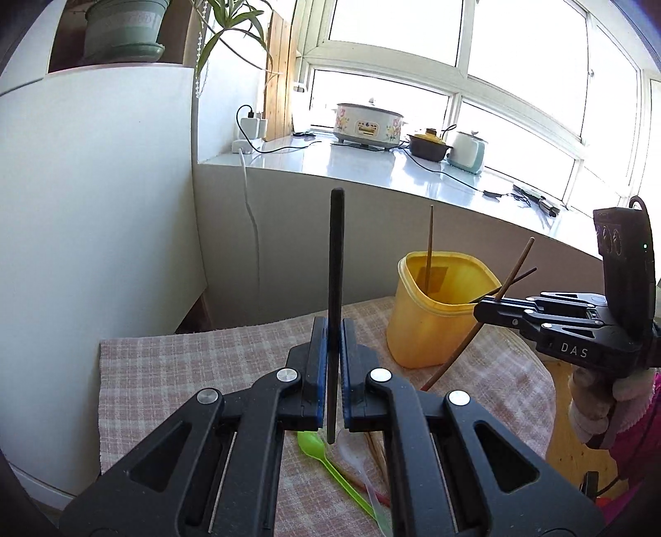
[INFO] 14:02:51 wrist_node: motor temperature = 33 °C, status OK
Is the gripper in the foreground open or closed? The gripper is closed around a dark stick.
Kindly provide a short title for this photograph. Sorting Utensils Beside a Sunny Window
I'd like to know the distance between the black chopstick @ (335, 314) and the spot at pixel (261, 308). Tell me briefly. Around 21.2 inches, point to point.
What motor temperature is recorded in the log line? 33 °C
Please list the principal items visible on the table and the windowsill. Yellow container, chopsticks, green spoon, checked cloth, cooking pots, kettle-like appliance
